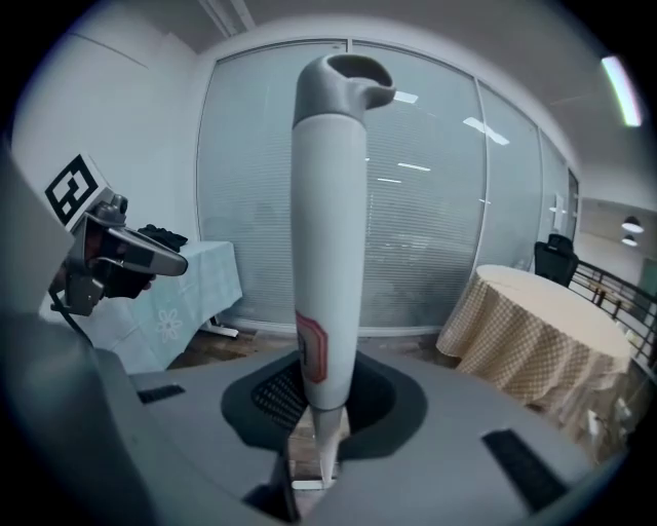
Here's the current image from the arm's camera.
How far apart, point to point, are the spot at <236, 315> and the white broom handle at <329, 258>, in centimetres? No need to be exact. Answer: 149 centimetres.
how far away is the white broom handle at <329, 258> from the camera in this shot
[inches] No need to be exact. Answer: 2 inches.
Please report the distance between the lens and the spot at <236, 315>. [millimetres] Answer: 1207 millimetres.
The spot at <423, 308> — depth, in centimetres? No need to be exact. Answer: 115 centimetres.
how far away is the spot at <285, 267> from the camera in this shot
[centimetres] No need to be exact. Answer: 106 centimetres.
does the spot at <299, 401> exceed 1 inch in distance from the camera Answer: Yes.
